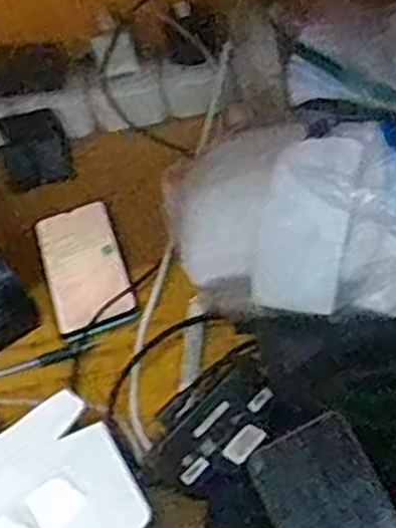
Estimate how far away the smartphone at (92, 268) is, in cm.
75.4
